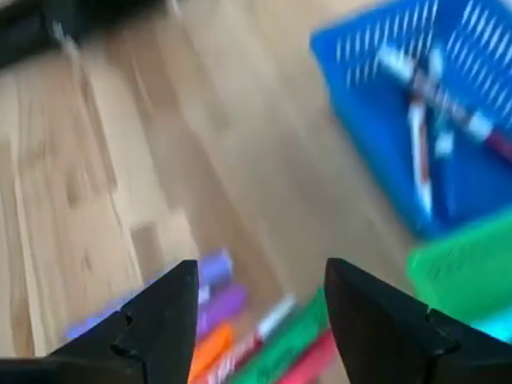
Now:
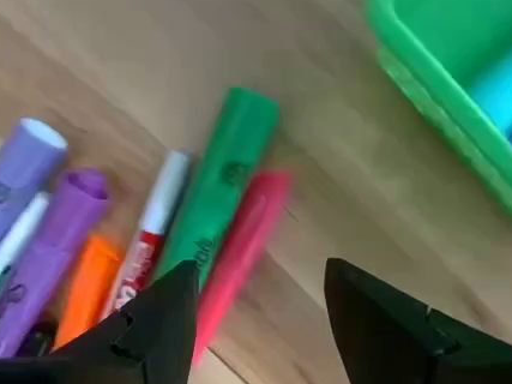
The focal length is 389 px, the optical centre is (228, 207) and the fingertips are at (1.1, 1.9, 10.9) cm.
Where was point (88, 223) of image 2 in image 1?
[227, 313]
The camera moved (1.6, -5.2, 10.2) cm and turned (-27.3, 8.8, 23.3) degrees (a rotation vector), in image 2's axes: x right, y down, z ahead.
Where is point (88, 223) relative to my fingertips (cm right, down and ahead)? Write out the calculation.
In image 1: (227, 313)
Lens distortion: small
Without the rotation = (227, 313) rotated by (27.3, -8.8, -23.3) degrees = (172, 133)
Disparity in y = 133 − 223 = -90 px
Pixels from centre = 133 − 207 = -74 px
Depth = (focal length × move down − pixels from centre × move ahead) / disparity = (389 × (-5.2) − (-74) × 10.2) / (-90) = (-2022.8 − (-754.8)) / (-90) = -1268 / (-90) = 14.1 cm
Right of the camera = (x − centre x) × depth / focal length = (88 − 228) × 14.1 / 389 = -5.1 cm
Down from the camera = (y − centre y) × depth / focal length = (223 − 207) × 14.1 / 389 = 0.6 cm
Offset = (right, down, depth) − fingertips = (-5.1, 0.6, 14.1) − (1.1, 1.9, 10.9) = (-6.2, -1.3, 3.2) cm
Between the fingers? no
